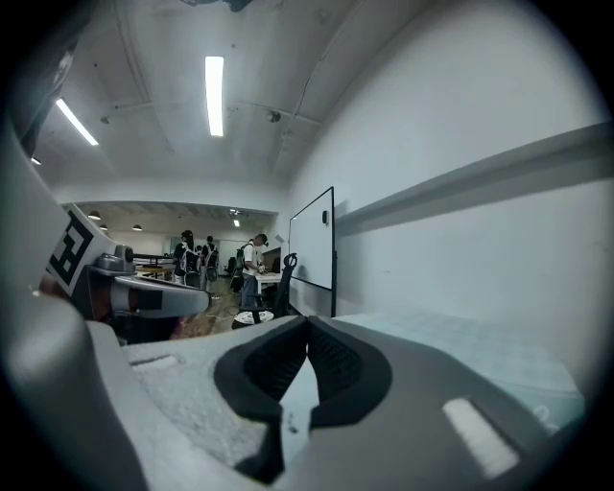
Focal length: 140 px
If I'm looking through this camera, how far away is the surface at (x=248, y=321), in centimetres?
Estimated at 127.1 cm.
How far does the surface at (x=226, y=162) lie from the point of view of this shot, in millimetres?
Looks like 2828 mm.
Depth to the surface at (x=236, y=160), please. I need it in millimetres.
I'd estimate 2868 mm.
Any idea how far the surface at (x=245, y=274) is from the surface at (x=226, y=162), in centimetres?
Approximately 255.5 cm.
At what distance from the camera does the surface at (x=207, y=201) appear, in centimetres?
Depth: 262.1 cm.
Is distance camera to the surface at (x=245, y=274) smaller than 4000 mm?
yes
